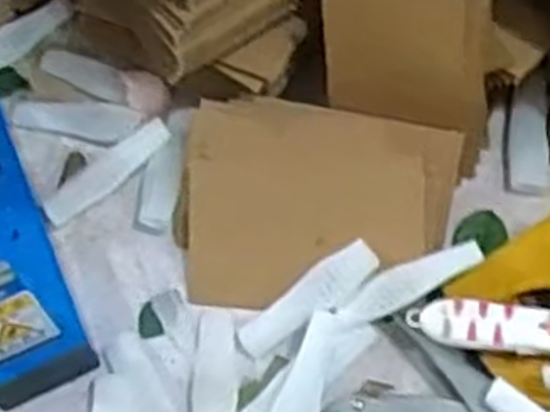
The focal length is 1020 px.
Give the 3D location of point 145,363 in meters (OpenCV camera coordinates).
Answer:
(-0.074, 0.090, 0.597)

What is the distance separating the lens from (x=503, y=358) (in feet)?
1.835

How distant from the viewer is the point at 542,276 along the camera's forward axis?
56.6cm

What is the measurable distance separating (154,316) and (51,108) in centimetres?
18.2

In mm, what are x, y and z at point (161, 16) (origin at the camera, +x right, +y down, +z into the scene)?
(-65, -108, 577)

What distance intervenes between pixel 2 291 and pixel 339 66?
224 millimetres

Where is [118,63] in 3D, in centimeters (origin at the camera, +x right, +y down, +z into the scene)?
(-10.8, -9.9, 70.5)

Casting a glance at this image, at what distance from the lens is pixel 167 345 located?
60.2 centimetres

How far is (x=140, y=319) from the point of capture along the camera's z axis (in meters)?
0.611

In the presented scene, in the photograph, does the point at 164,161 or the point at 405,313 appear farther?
the point at 164,161

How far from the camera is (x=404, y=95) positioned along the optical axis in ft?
1.903

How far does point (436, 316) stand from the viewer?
1.845ft

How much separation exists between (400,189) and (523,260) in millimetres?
80

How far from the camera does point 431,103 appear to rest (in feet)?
1.897

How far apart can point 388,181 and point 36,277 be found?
21.2 centimetres

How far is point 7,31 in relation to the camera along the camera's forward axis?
71.7cm

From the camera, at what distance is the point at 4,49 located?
2.366ft

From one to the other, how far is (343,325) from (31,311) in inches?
6.64

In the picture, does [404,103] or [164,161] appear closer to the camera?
[404,103]

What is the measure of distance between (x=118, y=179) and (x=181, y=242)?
0.212 ft
